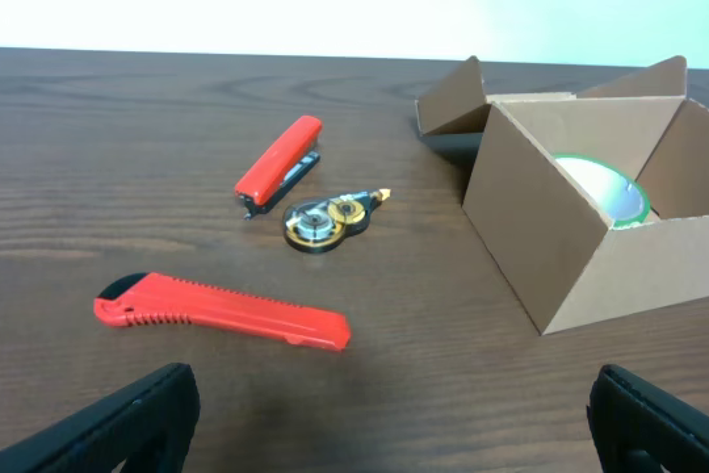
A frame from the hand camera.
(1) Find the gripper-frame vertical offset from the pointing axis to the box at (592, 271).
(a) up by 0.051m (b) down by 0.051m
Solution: (b) down by 0.051m
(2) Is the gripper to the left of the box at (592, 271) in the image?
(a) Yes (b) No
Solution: (a) Yes
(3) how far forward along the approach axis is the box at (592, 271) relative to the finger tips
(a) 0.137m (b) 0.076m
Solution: (a) 0.137m
